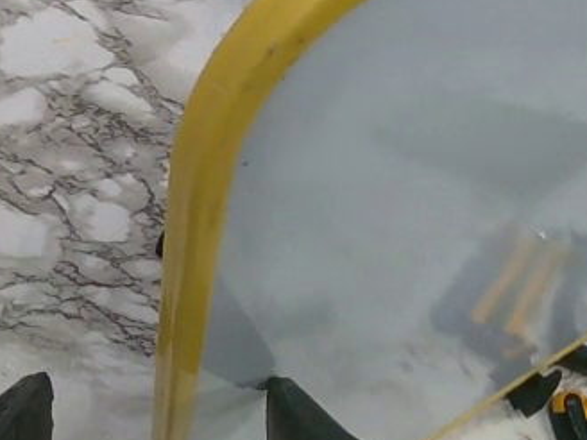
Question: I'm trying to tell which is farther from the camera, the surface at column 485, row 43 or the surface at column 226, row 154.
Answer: surface at column 485, row 43

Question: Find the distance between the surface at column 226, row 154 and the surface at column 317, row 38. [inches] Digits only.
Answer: 0.7

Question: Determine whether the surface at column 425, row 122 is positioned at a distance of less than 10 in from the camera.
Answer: Yep.

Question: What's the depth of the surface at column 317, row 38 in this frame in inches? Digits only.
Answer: 3.7

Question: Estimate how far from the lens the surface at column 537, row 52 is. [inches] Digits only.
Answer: 5.3

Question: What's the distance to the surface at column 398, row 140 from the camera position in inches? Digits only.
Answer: 5.0

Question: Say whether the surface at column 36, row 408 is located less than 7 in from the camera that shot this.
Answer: Yep.

